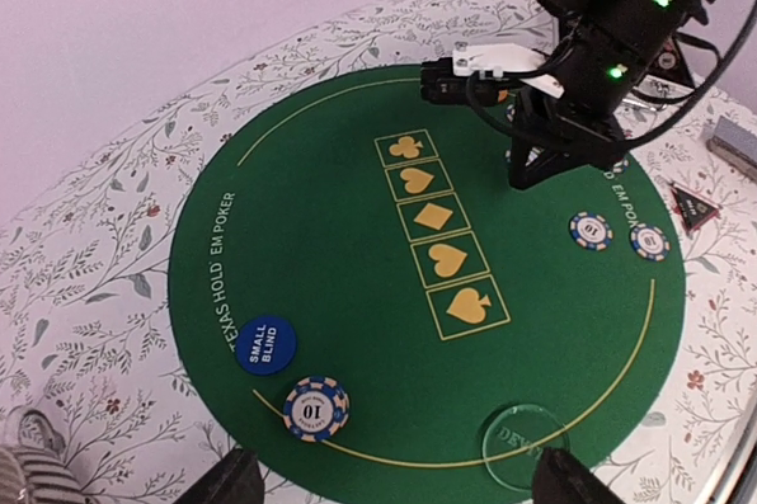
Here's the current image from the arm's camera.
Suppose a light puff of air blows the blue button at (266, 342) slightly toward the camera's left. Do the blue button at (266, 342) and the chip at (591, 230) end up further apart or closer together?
further apart

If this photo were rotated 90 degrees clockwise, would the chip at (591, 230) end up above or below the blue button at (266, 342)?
below

